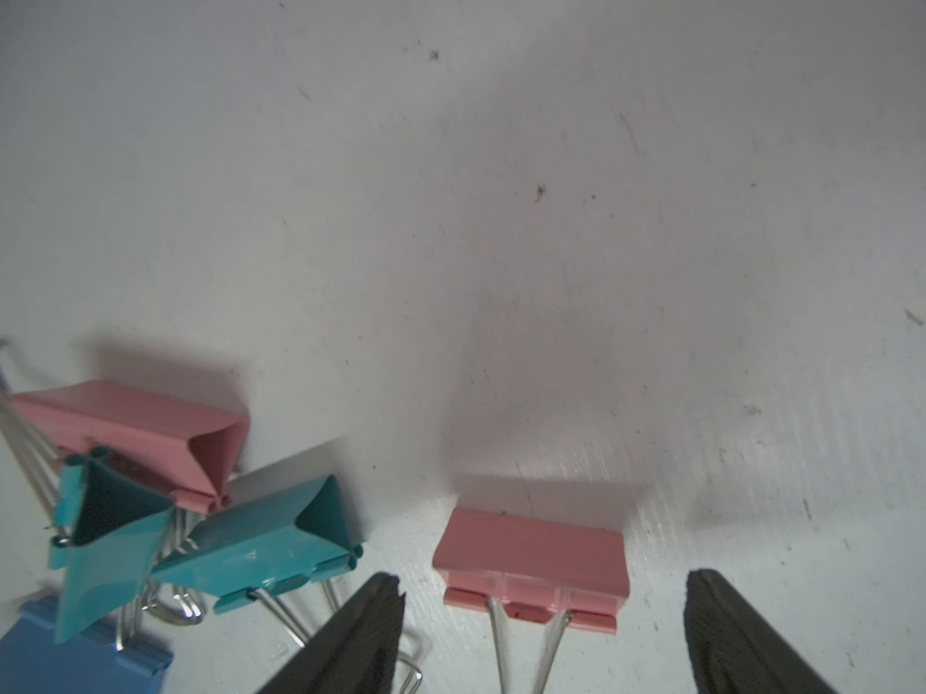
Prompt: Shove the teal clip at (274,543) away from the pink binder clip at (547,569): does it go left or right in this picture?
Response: left

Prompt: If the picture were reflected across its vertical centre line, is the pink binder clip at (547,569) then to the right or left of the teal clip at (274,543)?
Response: left

